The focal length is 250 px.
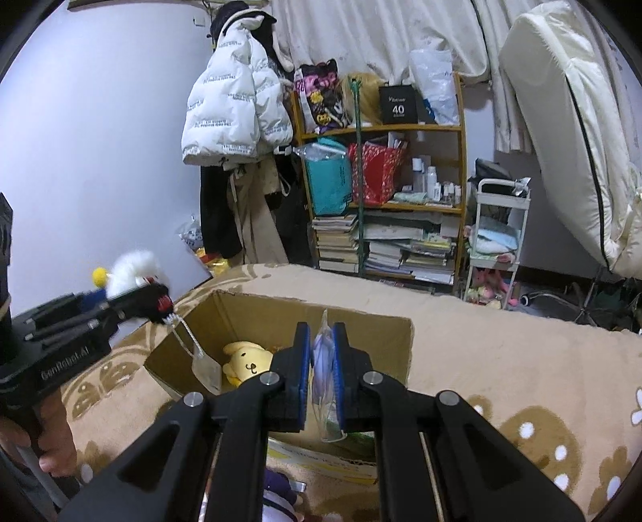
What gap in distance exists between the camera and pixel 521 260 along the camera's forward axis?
1.00 m

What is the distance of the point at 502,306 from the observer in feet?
2.61

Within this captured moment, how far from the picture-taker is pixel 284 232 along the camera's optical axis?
1224 millimetres

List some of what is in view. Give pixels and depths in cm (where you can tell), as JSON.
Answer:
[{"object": "cluttered bookshelf", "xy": [385, 201], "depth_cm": 98.1}, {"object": "white trolley", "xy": [500, 237], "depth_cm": 71.9}, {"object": "clear plastic packet", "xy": [325, 378]}, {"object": "beige patterned carpet", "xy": [502, 374], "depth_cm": 24.6}, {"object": "hanging white jacket", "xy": [233, 117], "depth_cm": 72.8}, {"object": "box", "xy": [307, 317]}]

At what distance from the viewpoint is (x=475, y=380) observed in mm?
252

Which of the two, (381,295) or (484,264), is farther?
(484,264)

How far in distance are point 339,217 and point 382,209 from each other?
0.636 ft

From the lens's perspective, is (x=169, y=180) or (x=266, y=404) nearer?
(x=266, y=404)

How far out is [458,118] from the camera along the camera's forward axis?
68.0 centimetres

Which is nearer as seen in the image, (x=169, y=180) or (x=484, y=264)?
(x=484, y=264)

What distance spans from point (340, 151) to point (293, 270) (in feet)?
1.97

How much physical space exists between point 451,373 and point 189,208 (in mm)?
1329

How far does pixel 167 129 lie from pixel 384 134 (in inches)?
42.22

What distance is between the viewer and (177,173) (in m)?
1.07

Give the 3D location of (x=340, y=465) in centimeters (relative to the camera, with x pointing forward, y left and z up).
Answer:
(13.5, -1.5, -14.3)

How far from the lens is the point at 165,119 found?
3.053ft

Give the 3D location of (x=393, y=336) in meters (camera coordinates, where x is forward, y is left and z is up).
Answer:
(0.239, -0.075, -0.071)

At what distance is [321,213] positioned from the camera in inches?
42.90
